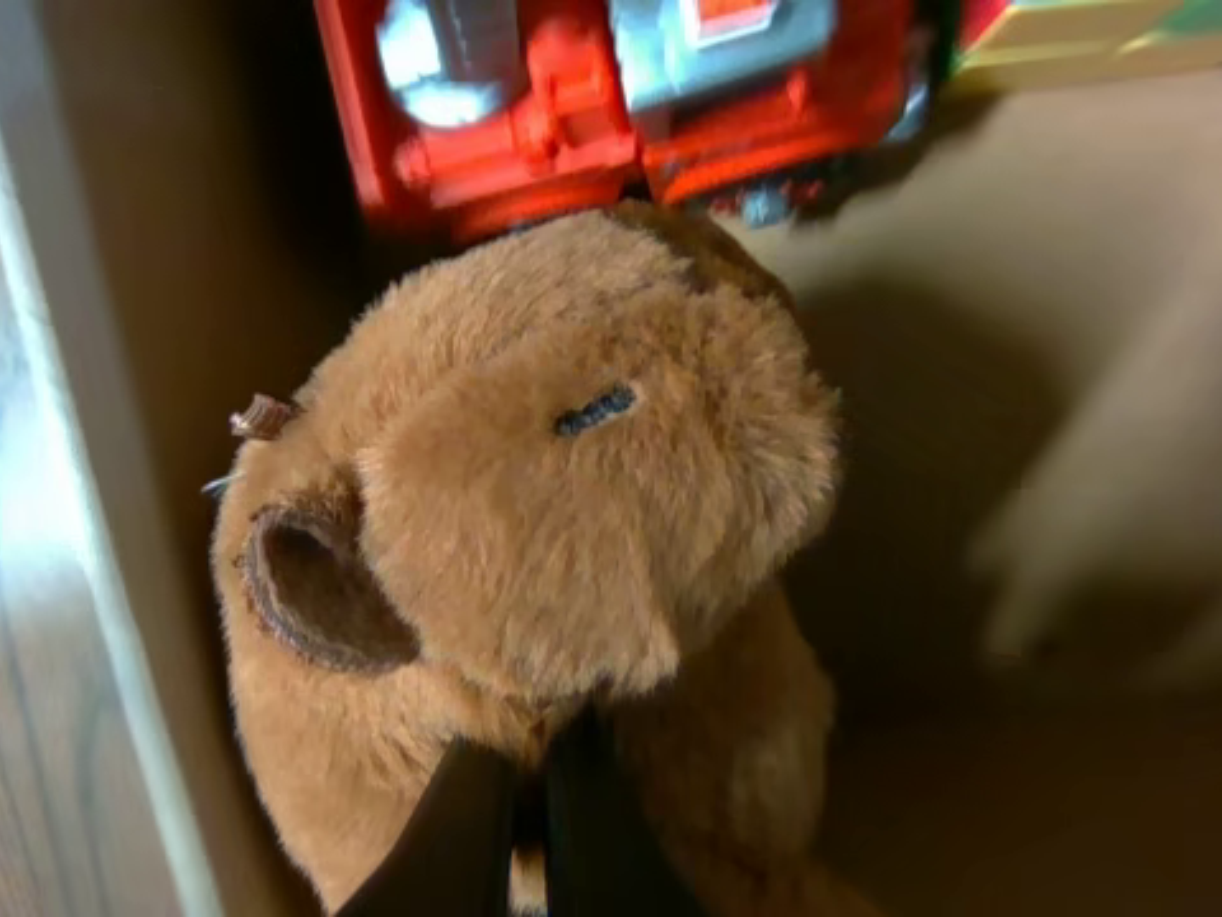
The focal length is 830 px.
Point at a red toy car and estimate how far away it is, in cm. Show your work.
Pixel: (523, 103)
Endpoints: (342, 119), (922, 119)
Span in the image = 922 - 342 = 580 px
True span ≈ 9.8 cm
Depth = focal length * true span / span in the image = 830 * 9.8 / 580 = 14.0 cm
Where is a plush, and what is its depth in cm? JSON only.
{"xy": [528, 492], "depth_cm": 8.4}
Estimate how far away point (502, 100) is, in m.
0.130
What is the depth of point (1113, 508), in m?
0.169
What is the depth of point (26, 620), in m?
0.235
